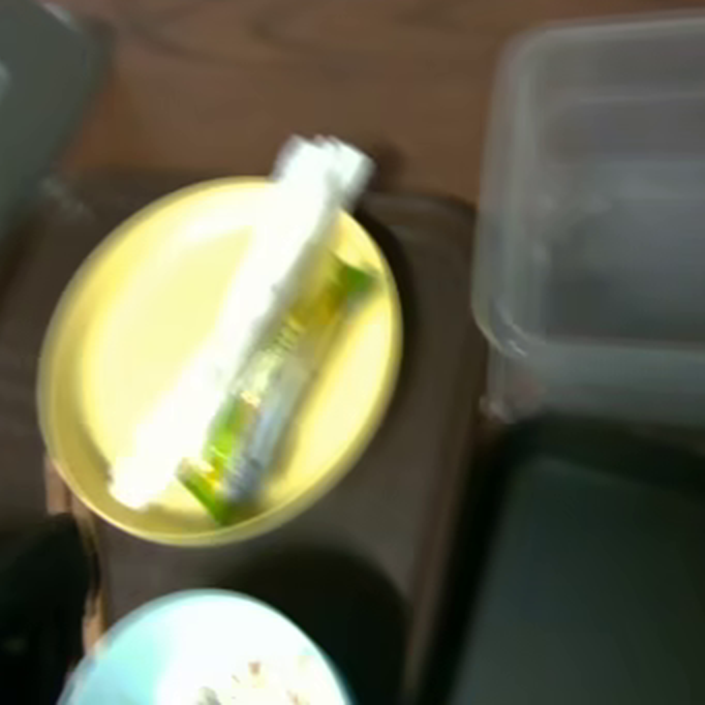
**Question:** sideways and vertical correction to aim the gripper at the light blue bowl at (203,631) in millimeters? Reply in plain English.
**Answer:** The move is 84 millimeters to the left and 154 millimeters down.

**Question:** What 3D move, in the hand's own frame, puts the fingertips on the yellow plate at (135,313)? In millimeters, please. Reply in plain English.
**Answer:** Measured from the fingertips in the gripper frame, the yellow plate at (135,313) lies 150 millimeters to the left, 72 millimeters down and 263 millimeters forward.

